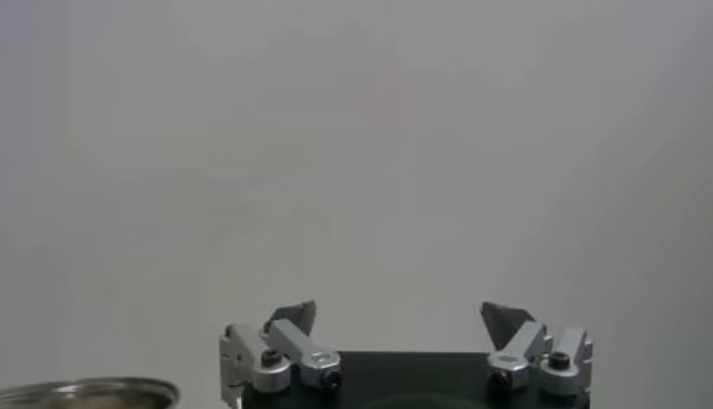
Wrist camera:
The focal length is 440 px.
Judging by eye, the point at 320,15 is 634 mm from the camera.
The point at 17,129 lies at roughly 726 mm from the camera.
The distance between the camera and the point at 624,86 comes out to 530 mm.
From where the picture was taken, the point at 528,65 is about 559 mm away.
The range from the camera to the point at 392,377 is 151 mm.
